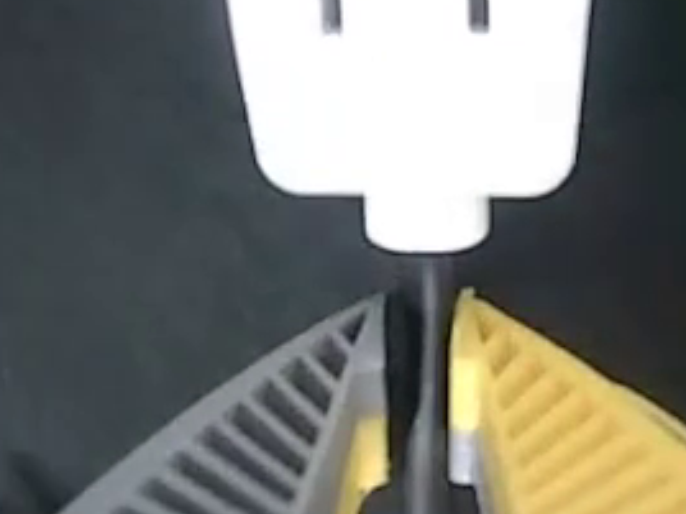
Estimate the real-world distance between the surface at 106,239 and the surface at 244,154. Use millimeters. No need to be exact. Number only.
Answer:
18
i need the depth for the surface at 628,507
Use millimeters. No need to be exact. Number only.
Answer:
94
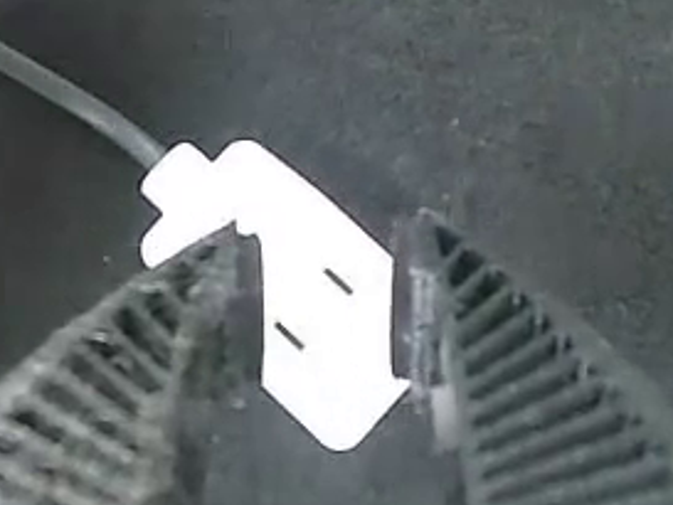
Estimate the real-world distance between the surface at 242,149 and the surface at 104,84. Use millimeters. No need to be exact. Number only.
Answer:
33
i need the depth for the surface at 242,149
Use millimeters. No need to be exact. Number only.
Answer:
191
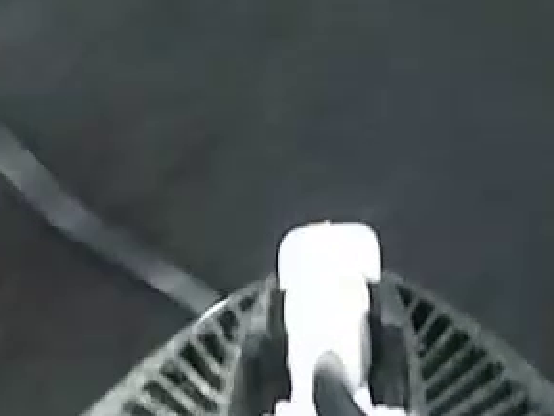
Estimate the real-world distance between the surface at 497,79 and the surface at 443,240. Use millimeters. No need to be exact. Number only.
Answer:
51
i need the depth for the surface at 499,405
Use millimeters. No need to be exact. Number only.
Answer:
99
